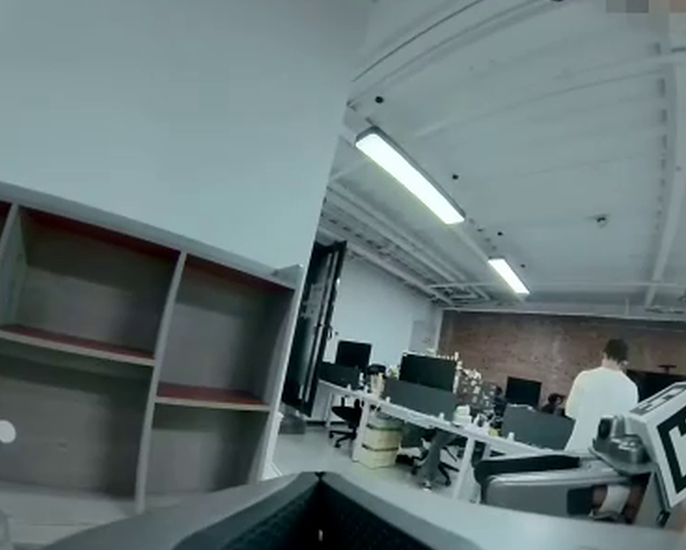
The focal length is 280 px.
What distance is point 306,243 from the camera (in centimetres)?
80.0

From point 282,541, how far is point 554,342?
5265 mm

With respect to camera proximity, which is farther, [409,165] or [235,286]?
[409,165]

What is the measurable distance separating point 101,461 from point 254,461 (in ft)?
1.127

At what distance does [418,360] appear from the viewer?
2616mm

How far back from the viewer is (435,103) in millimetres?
1818

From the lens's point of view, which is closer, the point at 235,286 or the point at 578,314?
the point at 235,286

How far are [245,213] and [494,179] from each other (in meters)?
2.429

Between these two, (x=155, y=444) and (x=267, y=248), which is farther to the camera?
(x=267, y=248)

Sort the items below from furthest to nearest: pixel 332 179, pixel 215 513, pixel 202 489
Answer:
pixel 332 179 > pixel 202 489 > pixel 215 513

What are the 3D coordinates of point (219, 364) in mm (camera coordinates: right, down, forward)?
(-289, 202, 592)

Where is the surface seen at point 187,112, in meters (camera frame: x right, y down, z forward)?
(-0.365, -0.413, 0.607)

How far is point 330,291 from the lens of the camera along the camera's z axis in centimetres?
348.5

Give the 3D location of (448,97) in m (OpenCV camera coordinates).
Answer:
(0.698, -1.190, 1.746)

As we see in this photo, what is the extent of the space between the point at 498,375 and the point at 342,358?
2.938 m

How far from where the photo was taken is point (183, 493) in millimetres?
472

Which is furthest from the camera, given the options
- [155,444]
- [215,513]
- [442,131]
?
[442,131]

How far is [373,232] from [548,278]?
108.51 inches

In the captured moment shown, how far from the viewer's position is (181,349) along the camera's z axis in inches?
21.34

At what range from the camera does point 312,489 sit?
0.271 feet

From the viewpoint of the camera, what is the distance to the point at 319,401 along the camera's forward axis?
363.5cm

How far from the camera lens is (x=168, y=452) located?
47.8cm

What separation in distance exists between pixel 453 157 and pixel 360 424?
2.746 m
